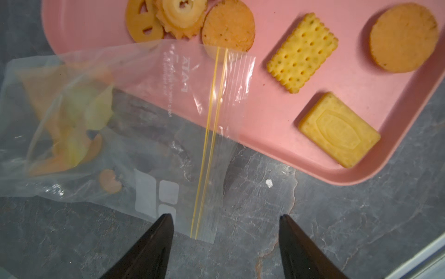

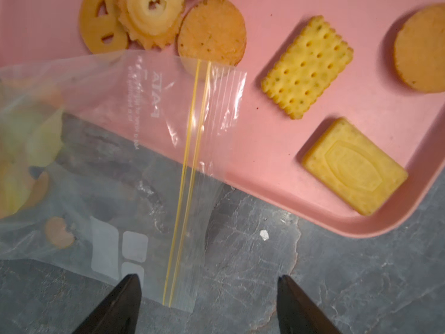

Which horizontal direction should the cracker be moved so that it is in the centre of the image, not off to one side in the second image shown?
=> Left
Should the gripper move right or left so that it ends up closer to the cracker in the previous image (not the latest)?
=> Right
